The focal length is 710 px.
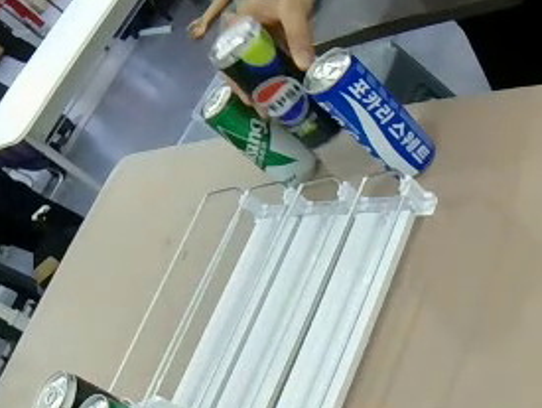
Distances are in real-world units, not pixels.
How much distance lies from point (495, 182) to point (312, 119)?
7.11 inches

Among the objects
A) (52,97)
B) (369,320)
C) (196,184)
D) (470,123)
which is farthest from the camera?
(52,97)

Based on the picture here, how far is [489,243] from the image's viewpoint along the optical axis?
1.808 feet

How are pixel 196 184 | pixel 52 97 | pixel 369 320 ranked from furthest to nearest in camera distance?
pixel 52 97 → pixel 196 184 → pixel 369 320

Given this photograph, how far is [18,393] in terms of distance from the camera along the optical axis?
99.7cm

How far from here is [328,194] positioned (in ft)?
2.42

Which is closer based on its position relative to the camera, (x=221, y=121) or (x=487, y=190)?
(x=487, y=190)

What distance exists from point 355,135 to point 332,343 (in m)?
0.18

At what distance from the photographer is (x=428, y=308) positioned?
0.56 metres

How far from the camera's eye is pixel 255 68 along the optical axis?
0.64m

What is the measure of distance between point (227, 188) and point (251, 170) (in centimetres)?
4.0

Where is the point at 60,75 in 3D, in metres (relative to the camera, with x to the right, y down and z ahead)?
(-0.589, -0.371, 1.958)

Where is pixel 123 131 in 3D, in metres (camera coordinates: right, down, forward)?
(-0.802, -0.407, 3.876)

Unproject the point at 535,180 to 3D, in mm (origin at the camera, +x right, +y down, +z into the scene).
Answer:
(212, -22, 554)

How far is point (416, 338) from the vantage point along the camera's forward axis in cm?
54.7

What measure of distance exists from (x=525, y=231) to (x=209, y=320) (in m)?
0.36

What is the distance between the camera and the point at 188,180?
98.2 centimetres

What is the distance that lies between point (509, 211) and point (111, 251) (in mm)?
635

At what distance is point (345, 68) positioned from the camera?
1.967 feet

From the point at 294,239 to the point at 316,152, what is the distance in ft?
0.37

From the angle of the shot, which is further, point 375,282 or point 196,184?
point 196,184

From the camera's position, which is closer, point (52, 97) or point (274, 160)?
point (274, 160)

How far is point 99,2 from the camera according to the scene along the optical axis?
2.18 meters
